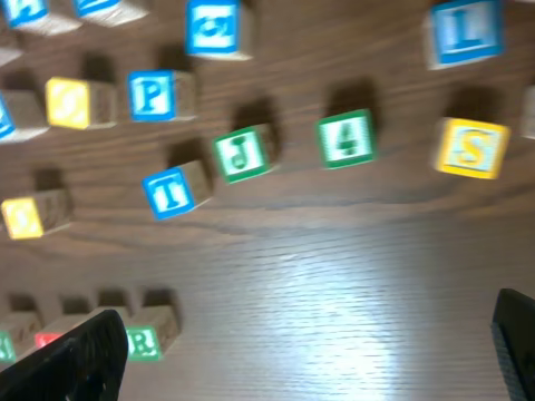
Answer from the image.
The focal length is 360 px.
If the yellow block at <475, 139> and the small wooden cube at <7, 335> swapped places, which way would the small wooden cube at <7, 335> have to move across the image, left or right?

right

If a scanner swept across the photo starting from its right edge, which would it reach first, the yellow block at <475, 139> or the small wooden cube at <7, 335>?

the yellow block

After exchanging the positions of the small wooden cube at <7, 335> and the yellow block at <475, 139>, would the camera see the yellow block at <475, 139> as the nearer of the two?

no

